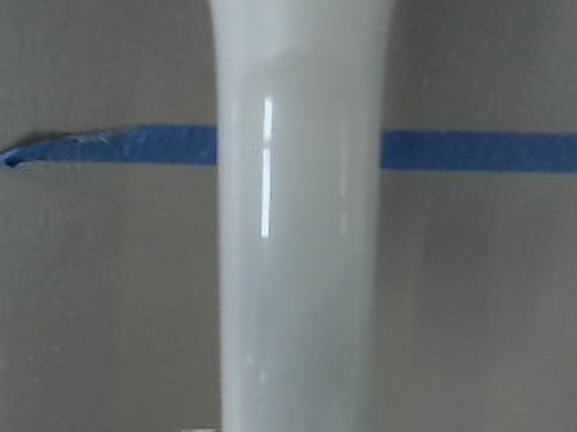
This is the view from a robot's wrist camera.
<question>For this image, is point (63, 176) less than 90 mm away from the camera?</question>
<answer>Nope.</answer>
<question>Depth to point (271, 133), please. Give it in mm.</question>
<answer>126 mm.</answer>
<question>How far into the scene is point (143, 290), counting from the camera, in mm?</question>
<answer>199 mm.</answer>
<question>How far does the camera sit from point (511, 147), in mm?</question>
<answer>185 mm.</answer>
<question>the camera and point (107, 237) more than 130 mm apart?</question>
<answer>Yep.</answer>
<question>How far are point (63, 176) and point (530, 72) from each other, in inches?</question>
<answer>4.2 in.</answer>
